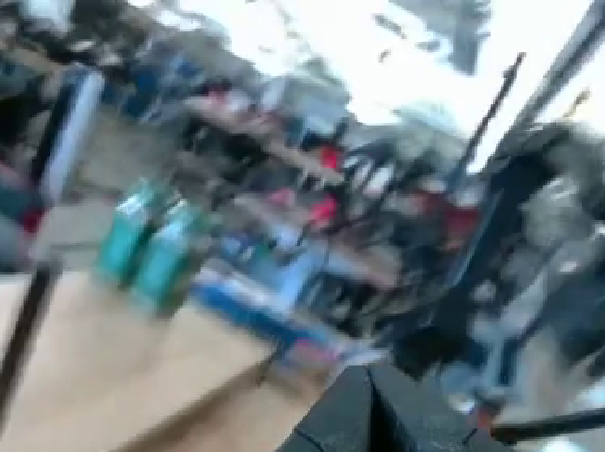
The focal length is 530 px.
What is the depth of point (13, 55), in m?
3.149
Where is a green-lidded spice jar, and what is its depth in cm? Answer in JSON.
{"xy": [141, 208], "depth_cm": 51.0}
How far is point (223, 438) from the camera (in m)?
0.468
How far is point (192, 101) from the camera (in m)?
3.953
